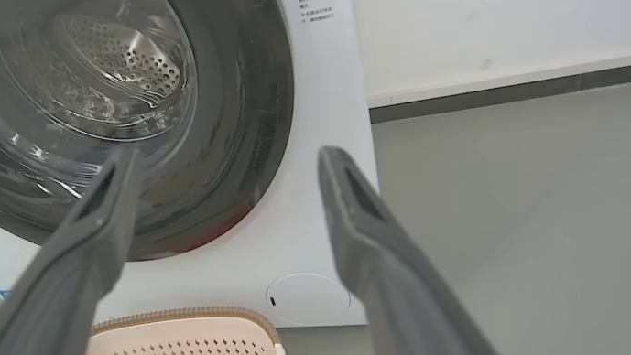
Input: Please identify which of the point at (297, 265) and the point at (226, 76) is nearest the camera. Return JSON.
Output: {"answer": "point at (226, 76)"}
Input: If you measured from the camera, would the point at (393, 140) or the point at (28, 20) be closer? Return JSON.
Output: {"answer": "point at (28, 20)"}
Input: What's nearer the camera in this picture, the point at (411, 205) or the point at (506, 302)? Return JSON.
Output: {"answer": "point at (506, 302)"}
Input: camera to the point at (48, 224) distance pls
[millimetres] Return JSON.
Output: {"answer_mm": 525}
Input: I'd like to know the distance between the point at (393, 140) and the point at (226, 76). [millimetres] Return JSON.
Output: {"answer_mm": 733}
